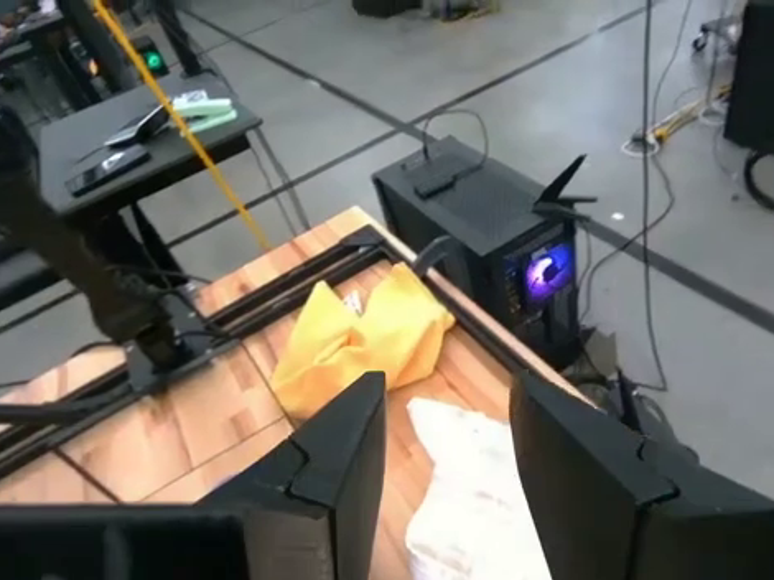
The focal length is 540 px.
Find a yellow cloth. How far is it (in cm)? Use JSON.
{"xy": [353, 336], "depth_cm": 67.1}
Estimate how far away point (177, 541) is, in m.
0.04
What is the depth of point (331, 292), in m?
0.80
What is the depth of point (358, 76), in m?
4.15
